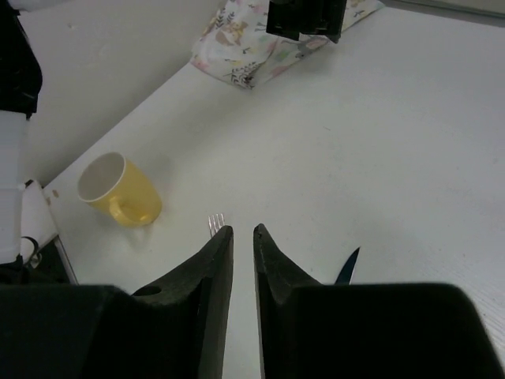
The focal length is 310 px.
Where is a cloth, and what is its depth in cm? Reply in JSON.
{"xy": [235, 51], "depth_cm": 64.2}
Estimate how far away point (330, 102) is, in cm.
47.3
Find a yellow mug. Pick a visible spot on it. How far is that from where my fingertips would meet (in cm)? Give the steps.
Where the fingertips would meet: at (243, 232), depth ~ 14.9 cm
Yellow mug: at (121, 181), depth ~ 40.2 cm
Forward = object depth - fingertip depth = 40.2 - 14.9 = 25.3 cm
Right of the fingertips ~ -16.6 cm
Down from the fingertips ~ -3.2 cm
Distance = sqrt(forward**2 + right**2 + down**2) = sqrt(25.3**2 + (-16.6)**2 + (-3.2)**2) = 30.4 cm
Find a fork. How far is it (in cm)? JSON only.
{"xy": [216, 220], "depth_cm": 43.4}
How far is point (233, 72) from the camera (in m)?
0.605
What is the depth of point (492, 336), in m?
0.264
